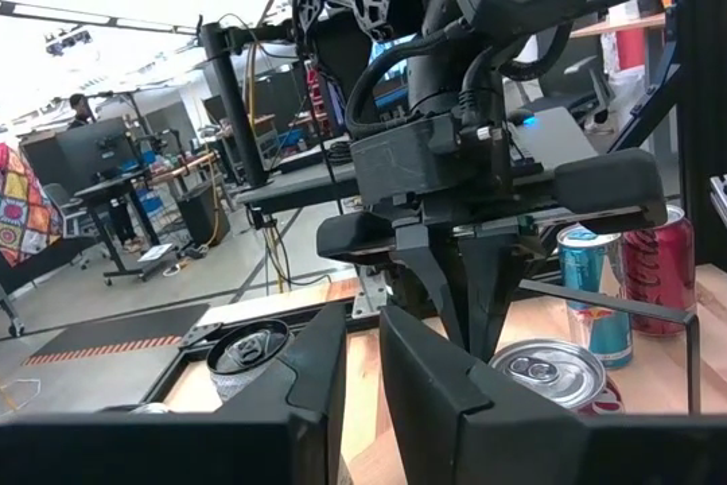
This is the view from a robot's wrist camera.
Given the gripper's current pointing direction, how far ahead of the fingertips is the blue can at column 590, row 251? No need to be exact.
Roughly 26 centimeters.
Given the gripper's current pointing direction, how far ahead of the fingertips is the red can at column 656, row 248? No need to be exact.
Roughly 28 centimeters.
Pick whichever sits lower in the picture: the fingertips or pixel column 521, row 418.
In the picture, pixel column 521, row 418 appears lower than the fingertips.
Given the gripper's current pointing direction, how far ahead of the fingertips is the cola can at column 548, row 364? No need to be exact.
Roughly 9 centimeters.
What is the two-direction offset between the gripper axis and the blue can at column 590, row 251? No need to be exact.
It's 23 centimeters right and 8 centimeters down in the gripper's frame.
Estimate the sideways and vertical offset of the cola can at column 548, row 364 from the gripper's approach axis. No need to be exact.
The alignment correction needed for the cola can at column 548, row 364 in the gripper's frame is 10 centimeters right and 8 centimeters down.
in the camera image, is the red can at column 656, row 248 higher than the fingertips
Yes.
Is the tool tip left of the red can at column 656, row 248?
yes
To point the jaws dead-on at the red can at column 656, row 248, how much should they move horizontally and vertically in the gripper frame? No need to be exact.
Aligning the claw with the red can at column 656, row 248 in the tool frame takes 30 centimeters right and 8 centimeters down.
